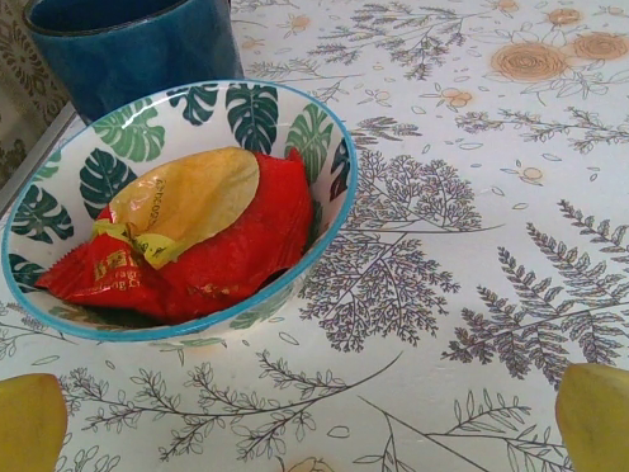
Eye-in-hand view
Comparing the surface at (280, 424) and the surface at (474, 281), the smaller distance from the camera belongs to the surface at (280, 424).
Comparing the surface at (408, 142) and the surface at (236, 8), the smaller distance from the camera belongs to the surface at (408, 142).
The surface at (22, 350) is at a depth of 20 cm.
